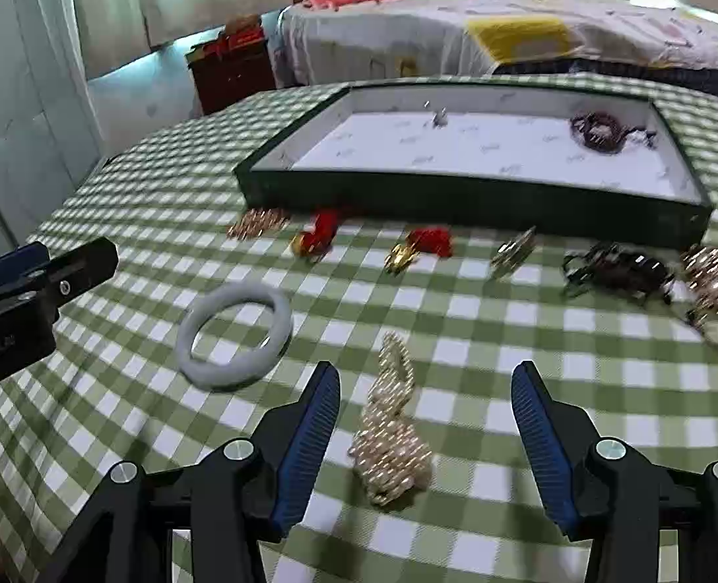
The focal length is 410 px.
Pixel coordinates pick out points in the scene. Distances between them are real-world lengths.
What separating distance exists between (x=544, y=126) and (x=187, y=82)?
2.543m

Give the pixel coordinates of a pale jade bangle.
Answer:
(231, 336)

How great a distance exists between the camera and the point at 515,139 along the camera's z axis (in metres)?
0.323

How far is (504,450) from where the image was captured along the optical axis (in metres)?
0.140

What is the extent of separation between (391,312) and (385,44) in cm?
86.7

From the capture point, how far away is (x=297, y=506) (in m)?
0.076

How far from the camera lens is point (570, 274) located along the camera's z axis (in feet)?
0.647

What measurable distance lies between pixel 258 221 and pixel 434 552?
247 mm

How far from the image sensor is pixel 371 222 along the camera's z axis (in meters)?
0.271

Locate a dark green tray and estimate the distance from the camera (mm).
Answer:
(472, 204), 232 mm

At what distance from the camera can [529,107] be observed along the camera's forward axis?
1.162 feet

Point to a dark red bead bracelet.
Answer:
(598, 130)

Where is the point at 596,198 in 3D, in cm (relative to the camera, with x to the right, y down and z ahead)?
(12.9, -5.1, 19.2)

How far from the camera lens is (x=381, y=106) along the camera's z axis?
1.394 feet

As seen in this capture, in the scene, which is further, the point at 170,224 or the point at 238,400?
the point at 170,224

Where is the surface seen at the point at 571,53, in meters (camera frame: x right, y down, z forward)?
(0.386, -0.455, 0.597)

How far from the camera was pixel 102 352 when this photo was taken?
231 mm

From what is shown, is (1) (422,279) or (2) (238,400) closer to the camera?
(2) (238,400)

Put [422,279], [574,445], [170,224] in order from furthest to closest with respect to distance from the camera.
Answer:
[170,224] → [422,279] → [574,445]

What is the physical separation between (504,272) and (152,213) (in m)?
0.334

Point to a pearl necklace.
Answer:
(391, 439)
